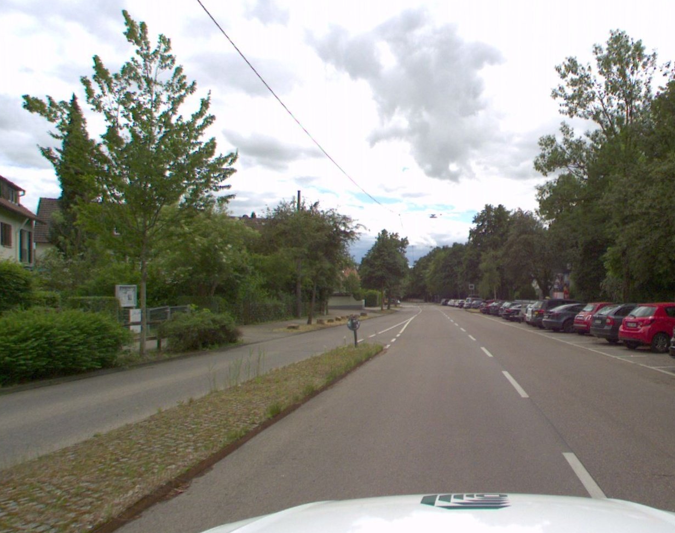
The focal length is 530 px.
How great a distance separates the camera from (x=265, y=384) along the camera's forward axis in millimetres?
9400

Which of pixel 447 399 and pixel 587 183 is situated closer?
pixel 447 399

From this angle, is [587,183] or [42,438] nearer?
[42,438]

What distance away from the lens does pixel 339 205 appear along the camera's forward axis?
30.4m

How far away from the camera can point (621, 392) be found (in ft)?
25.7

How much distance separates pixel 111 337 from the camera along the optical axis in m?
13.2

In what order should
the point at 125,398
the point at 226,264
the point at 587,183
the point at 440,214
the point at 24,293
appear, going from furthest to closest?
1. the point at 440,214
2. the point at 587,183
3. the point at 226,264
4. the point at 24,293
5. the point at 125,398

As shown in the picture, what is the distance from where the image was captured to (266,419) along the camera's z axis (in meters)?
6.65

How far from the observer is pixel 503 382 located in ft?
29.4

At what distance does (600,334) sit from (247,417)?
47.6ft

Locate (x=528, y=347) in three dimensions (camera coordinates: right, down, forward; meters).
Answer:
(6.23, 2.57, 16.25)

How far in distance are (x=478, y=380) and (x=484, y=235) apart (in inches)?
2647

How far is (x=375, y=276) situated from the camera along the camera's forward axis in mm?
63485

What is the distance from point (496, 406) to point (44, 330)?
27.9ft

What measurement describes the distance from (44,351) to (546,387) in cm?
915

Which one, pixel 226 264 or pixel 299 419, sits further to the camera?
pixel 226 264

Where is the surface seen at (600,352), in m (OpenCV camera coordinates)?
(7.75, 2.49, 14.22)

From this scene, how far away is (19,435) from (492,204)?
74155 millimetres

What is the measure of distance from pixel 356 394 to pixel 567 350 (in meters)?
9.19

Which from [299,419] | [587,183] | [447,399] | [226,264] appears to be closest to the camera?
[299,419]

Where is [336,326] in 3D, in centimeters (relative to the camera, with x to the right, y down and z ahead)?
(28, 352, 3200)

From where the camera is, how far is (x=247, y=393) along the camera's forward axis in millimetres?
8519

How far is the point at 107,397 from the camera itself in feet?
31.8
